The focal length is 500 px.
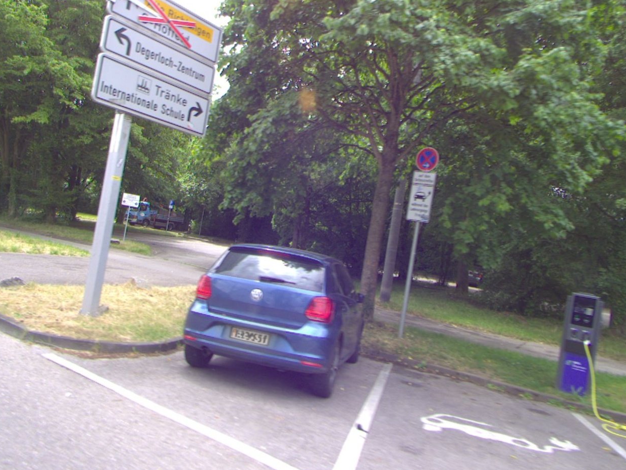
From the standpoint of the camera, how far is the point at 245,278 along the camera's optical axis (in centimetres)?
505

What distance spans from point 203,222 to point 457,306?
36.0 meters

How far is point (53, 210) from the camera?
2538 cm

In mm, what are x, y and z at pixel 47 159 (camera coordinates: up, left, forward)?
(3538, 12980, 23824)

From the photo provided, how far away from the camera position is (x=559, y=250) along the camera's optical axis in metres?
14.3

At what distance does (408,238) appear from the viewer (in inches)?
911

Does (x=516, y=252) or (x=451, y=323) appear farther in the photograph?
(x=516, y=252)

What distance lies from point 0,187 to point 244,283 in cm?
2864

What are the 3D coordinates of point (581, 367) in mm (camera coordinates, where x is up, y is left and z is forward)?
(-1832, -3866, 7360)

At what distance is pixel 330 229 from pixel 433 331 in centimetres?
1336

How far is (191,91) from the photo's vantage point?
699 centimetres

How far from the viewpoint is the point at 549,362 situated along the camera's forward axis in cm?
888

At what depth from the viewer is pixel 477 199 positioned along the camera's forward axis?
837 centimetres

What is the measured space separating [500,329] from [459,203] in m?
5.57

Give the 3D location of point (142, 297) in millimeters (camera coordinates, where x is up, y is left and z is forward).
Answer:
(-1026, 2902, 8393)

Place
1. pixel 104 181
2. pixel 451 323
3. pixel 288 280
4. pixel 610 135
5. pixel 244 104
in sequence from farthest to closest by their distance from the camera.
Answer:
pixel 104 181, pixel 451 323, pixel 244 104, pixel 610 135, pixel 288 280

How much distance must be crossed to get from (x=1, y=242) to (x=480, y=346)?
42.8ft

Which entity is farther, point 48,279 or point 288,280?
point 48,279

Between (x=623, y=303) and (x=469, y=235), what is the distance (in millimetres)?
8561

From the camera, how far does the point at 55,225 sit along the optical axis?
25349mm

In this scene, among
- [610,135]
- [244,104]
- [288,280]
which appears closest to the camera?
[288,280]

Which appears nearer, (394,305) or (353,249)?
(394,305)

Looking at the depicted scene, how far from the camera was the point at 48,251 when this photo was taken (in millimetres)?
14258
